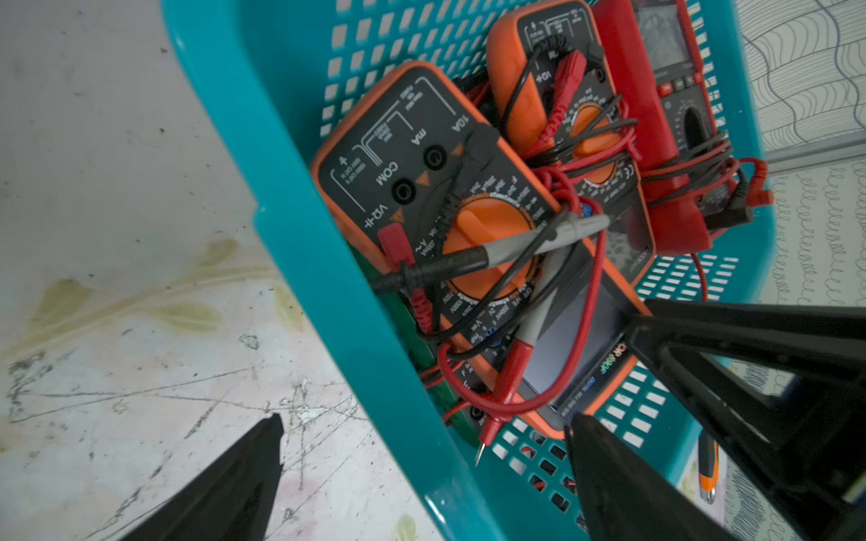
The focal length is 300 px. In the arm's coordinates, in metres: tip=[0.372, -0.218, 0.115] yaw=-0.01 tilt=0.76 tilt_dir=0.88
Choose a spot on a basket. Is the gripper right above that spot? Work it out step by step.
Basket: pixel (263, 100)
Going straight down, the gripper lands at: (427, 434)
Gap right in the image ≈ -0.049 m
Gap up in the image ≈ 0.083 m
Image right, in the arm's axes = (cos(yaw), sin(yaw)) = (cos(-0.01), sin(-0.01)) = (1.000, -0.010)
Image up, in the arm's axes = (-sin(yaw), cos(yaw)) = (0.010, 1.000)
Move = gap right × image right + gap up × image up = -0.049 × (1.000, -0.010) + 0.083 × (0.010, 1.000) = (-0.048, 0.083) m
New position = tip + move = (0.372, -0.218) + (-0.048, 0.083) = (0.324, -0.135) m
Length of the move = √((-0.048)² + 0.083²) = 0.096 m
Lined up (within 0.02 m)? 0.096 ≥ 0.02, so no
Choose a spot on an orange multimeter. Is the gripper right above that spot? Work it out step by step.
Orange multimeter: pixel (524, 27)
Going straight down, the gripper lands at: (427, 434)
Gap right in the image ≈ 0.066 m
Gap up in the image ≈ 0.167 m
Image right, in the arm's axes = (cos(yaw), sin(yaw)) = (cos(-0.01), sin(-0.01)) = (1.000, -0.010)
Image up, in the arm's axes = (-sin(yaw), cos(yaw)) = (0.010, 1.000)
Move = gap right × image right + gap up × image up = 0.066 × (1.000, -0.010) + 0.167 × (0.010, 1.000) = (0.068, 0.166) m
New position = tip + move = (0.372, -0.218) + (0.068, 0.166) = (0.440, -0.052) m
Length of the move = √(0.068² + 0.166²) = 0.179 m
Lined up (within 0.02 m)? 0.179 ≥ 0.02, so no
